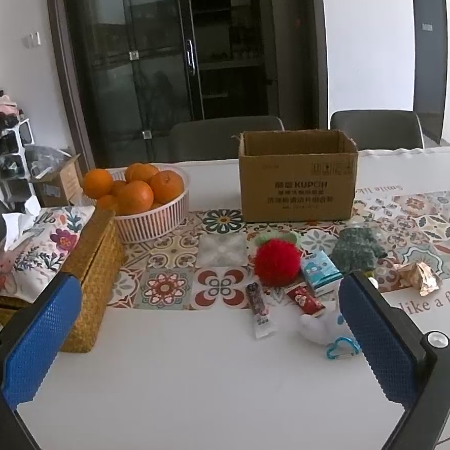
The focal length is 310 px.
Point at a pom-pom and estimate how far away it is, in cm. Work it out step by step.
Pixel: (277, 265)
Edges: (275, 286), (279, 239)
Apparent size = sqrt((279 - 275)**2 + (286 - 239)**2) = 47 px
Actual size ~ 7.4 cm
Depth = focal length * actual size / apparent size = 310 * 7.4 / 47 = 48.8 cm
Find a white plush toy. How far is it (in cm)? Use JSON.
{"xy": [327, 329], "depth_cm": 35.0}
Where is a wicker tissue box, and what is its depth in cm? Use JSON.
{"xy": [96, 261], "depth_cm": 45.0}
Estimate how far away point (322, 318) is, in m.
0.382
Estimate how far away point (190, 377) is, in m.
0.343
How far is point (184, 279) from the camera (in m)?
0.516
